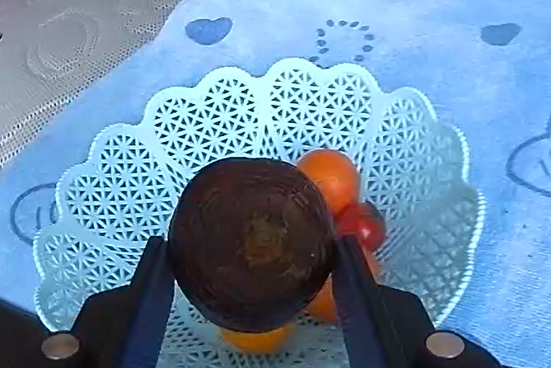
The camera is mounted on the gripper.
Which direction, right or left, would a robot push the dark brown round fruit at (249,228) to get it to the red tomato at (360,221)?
right
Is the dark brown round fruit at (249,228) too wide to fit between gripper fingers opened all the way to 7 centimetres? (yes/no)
No
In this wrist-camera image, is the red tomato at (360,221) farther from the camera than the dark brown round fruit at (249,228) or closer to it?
farther
